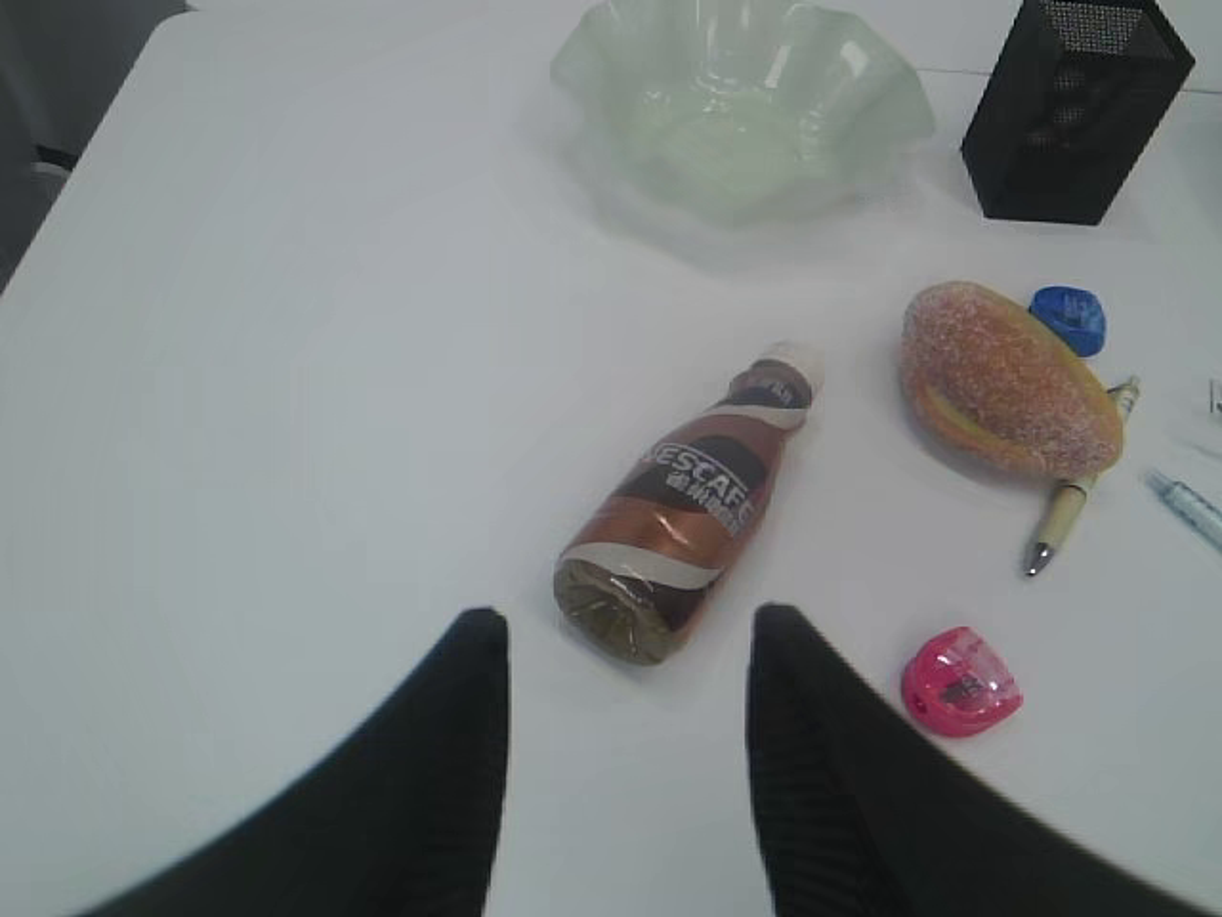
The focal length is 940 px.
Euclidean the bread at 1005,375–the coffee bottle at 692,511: 6.3 inches
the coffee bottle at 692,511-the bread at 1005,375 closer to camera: the coffee bottle
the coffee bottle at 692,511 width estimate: 2.2 inches
